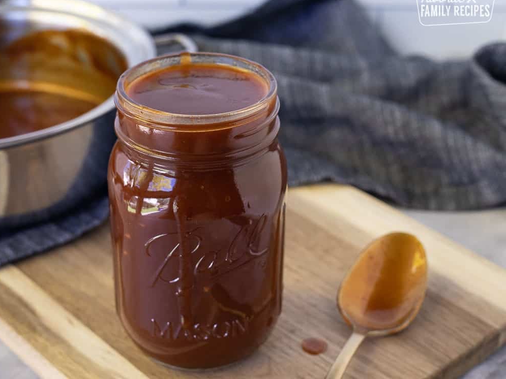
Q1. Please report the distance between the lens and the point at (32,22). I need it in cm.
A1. 67.4cm.

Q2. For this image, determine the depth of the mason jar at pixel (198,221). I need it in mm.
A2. 455mm.

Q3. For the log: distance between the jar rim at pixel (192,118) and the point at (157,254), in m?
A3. 0.067m.

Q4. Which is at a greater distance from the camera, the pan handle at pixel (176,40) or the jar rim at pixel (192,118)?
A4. The pan handle.

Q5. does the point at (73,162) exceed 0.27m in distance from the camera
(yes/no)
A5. Yes.

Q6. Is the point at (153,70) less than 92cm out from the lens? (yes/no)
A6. Yes.

